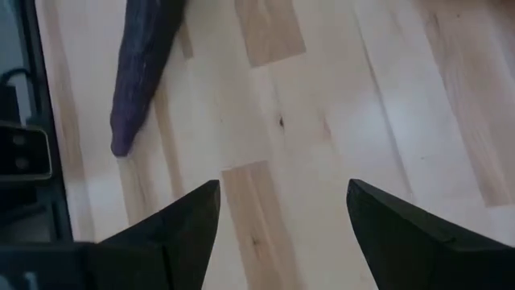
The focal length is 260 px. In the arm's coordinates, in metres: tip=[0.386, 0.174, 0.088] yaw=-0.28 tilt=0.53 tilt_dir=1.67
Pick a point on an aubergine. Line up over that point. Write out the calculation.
Aubergine: at (154, 16)
Spot straight below the gripper: (301, 185)
Error right in the image ≈ -0.104 m
Error up in the image ≈ 0.125 m
Image right, in the arm's axes = (cos(yaw), sin(yaw)) = (cos(-0.28), sin(-0.28)) = (0.961, -0.276)
Image up, in the arm's axes = (-sin(yaw), cos(yaw)) = (0.276, 0.961)
Move = error right * image right + error up * image up = -0.104 * (0.961, -0.276) + 0.125 * (0.276, 0.961) = (-0.065, 0.149) m
Target = tip + move = (0.386, 0.174) + (-0.065, 0.149) = (0.321, 0.323) m
Distance to move = sqrt((-0.065)^2 + 0.149^2) = 0.163 m
Lined up already (within 0.02 m)? 0.163 >= 0.02, so no
